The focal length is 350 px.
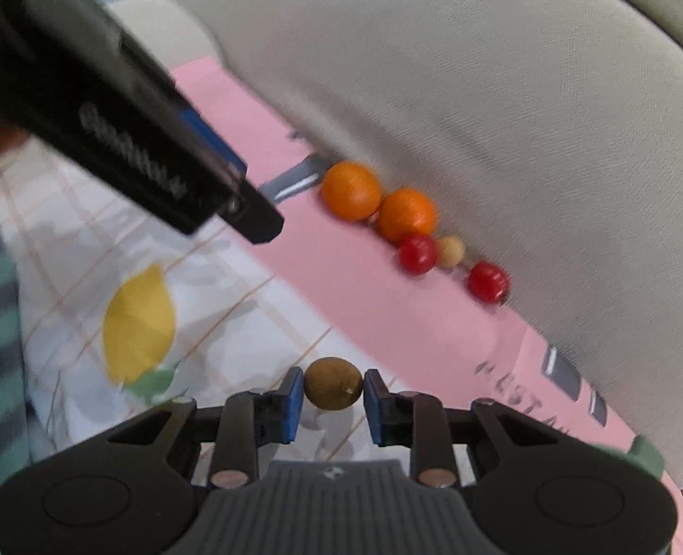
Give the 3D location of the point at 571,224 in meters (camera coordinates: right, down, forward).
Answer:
(0.165, -0.041, 0.214)

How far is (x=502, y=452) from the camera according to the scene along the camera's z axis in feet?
0.199

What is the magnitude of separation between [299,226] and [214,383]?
0.127 meters

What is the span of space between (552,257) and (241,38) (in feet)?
1.193

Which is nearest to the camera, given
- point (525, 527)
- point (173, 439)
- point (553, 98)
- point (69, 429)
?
point (525, 527)

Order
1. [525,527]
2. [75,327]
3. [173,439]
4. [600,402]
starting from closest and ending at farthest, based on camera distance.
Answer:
[525,527]
[173,439]
[75,327]
[600,402]

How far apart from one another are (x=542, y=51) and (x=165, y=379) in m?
0.323

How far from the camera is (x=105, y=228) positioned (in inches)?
7.84

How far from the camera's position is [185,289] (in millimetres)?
194

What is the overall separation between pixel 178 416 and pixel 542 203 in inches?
9.89

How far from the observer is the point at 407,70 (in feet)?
0.774

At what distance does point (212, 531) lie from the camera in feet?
0.129

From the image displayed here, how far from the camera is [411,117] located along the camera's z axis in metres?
0.249

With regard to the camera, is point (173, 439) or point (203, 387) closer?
point (173, 439)

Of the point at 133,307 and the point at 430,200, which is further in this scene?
the point at 430,200

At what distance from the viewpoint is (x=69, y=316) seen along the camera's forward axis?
6.23 inches

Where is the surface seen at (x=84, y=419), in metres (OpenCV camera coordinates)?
(-0.138, 0.073, 0.140)

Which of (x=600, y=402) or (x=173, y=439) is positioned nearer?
(x=173, y=439)

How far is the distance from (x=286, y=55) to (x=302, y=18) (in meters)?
0.041

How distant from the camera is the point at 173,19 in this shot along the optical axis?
327 millimetres

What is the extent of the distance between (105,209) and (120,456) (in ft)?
0.709

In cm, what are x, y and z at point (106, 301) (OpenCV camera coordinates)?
(-13.5, 1.2, 16.9)

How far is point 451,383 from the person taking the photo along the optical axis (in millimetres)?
214
